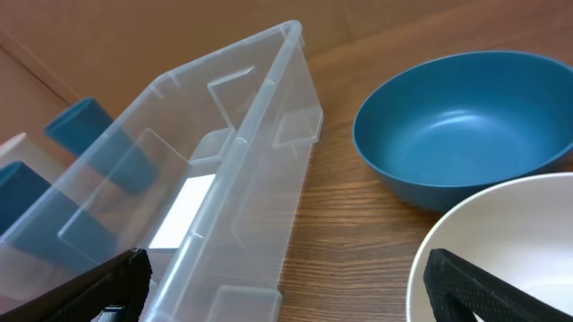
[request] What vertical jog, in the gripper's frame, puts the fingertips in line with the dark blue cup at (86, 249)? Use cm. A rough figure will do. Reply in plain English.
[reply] The up/down move of the end effector in its own frame that lines it up with the dark blue cup at (86, 249) is 17 cm down.
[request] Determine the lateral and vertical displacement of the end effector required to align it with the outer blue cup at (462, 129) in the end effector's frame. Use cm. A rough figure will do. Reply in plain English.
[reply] In gripper coordinates, pointing the fingers straight at the outer blue cup at (462, 129) calls for a shift of 18 cm right and 2 cm down.
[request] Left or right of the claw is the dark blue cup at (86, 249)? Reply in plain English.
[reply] With respect to the fingers, the dark blue cup at (86, 249) is located on the left.
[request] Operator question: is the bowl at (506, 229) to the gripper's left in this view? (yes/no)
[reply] No.
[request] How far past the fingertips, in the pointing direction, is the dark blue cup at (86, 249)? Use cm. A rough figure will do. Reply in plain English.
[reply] Moving straight along its axis, the tool tip reaches the level of the dark blue cup at (86, 249) after 19 cm.
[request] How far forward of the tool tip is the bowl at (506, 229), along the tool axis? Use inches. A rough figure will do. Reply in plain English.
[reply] Looking down the gripper's axis, the fingertips are behind the bowl at (506, 229) by 3 in.
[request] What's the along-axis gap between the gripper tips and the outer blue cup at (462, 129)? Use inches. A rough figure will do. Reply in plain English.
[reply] Along the gripper's pointing direction, the outer blue cup at (462, 129) lies ahead of the fingertips by 8 in.
